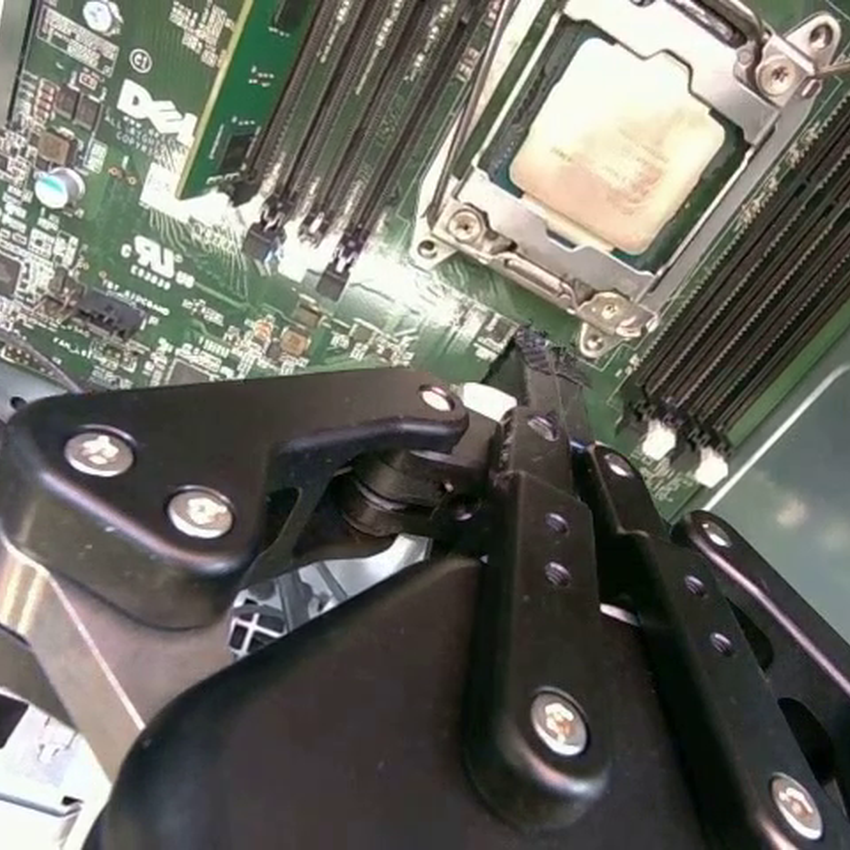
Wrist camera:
<question>Determine whether the chip at <620, 142> is narrower than 1.1in. (Y/N)</question>
<answer>N</answer>
<question>Please report the distance between the lens and the chip at <620, 142>. Use inches.</question>
<answer>6.8</answer>
